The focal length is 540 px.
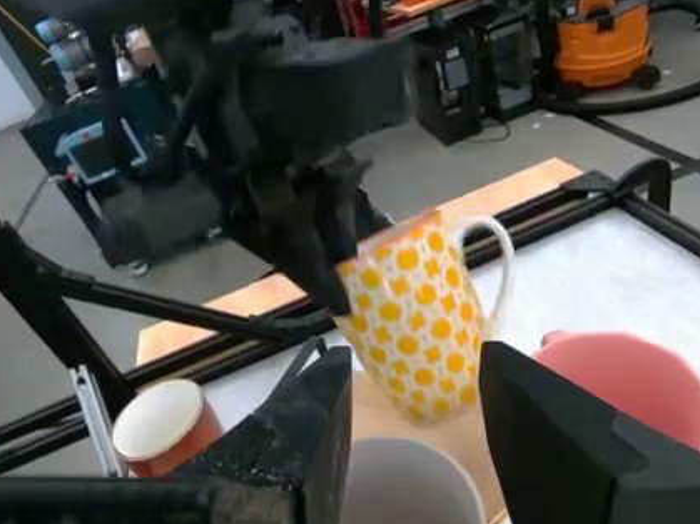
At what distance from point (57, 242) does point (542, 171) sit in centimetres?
297.8

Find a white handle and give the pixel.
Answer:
(486,244)

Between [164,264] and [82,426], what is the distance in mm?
2108

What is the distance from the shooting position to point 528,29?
2.65 m

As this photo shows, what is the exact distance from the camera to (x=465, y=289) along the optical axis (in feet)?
0.97

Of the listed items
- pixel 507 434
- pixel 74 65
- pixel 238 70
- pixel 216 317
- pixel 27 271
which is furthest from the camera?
pixel 74 65

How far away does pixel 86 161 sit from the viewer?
2314mm

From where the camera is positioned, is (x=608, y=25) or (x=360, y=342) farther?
(x=608, y=25)

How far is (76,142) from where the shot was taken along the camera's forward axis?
2254 millimetres

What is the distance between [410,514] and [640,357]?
0.15m

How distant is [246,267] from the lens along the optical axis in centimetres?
245.8

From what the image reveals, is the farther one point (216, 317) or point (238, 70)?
point (216, 317)

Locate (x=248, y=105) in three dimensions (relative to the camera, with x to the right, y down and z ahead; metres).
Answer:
(-0.042, -0.065, 0.227)

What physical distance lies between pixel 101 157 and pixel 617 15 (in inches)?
94.34

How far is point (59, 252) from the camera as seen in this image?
296.5cm

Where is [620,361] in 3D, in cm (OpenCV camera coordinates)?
(13.9, 5.1, 27.3)

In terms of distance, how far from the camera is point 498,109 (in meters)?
2.84

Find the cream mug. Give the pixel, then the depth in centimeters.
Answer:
(396, 481), 27.3 centimeters

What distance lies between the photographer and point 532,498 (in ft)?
0.26
